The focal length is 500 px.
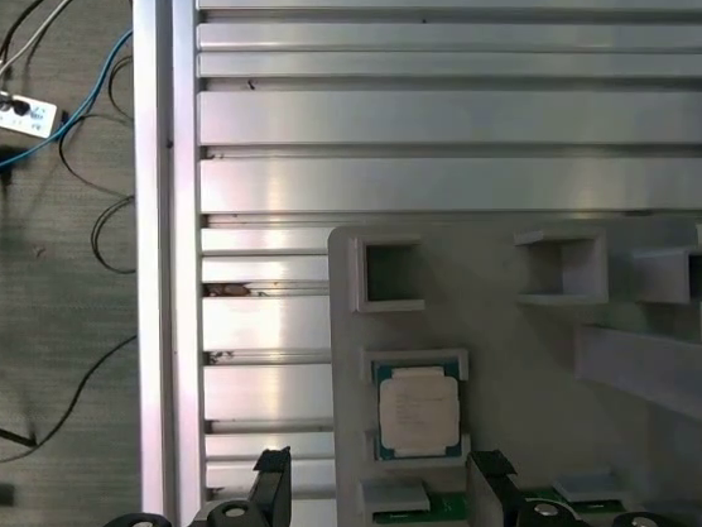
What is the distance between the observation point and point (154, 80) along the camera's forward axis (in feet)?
0.944

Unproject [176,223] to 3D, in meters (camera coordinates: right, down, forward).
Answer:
(-0.101, -0.023, 0.289)

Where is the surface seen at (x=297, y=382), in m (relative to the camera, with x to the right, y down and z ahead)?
(-0.031, 0.069, 0.289)

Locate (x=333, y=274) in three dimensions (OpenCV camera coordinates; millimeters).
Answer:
(-10, 7, 285)

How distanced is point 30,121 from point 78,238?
0.881 ft

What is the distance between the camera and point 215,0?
0.292m

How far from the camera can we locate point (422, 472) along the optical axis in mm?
282

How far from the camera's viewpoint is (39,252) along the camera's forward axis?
1107mm

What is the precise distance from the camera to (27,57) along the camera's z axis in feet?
3.663

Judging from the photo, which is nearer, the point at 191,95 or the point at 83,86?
the point at 191,95

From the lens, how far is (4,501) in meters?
1.100

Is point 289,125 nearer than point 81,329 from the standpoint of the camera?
Yes

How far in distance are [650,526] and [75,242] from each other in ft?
4.015

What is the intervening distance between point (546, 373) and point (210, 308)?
19.8 centimetres

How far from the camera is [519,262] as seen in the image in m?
0.288

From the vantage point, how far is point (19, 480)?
1.100 m

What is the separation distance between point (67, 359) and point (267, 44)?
41.74 inches

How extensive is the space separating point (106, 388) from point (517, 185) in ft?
3.581

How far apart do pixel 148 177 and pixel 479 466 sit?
9.51 inches

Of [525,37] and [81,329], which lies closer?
[525,37]

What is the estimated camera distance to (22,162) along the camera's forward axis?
3.632 feet
